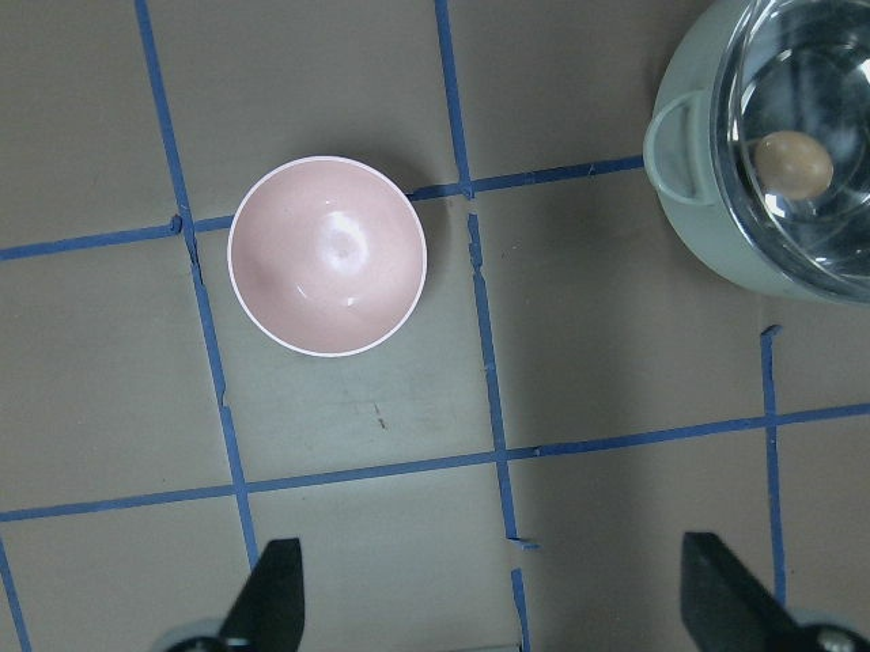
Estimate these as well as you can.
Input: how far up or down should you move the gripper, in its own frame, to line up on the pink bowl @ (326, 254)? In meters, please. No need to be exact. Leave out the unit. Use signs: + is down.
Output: -0.08
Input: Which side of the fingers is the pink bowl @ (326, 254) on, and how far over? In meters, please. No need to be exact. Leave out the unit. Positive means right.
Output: -0.11
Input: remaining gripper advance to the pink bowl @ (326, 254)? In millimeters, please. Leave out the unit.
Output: 377
